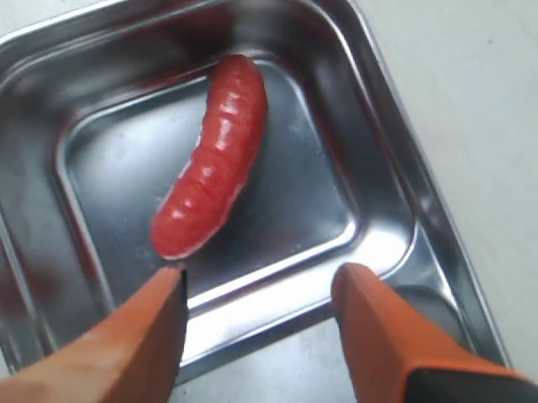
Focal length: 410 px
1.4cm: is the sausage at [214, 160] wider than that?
yep

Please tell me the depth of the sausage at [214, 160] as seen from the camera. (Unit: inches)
7in

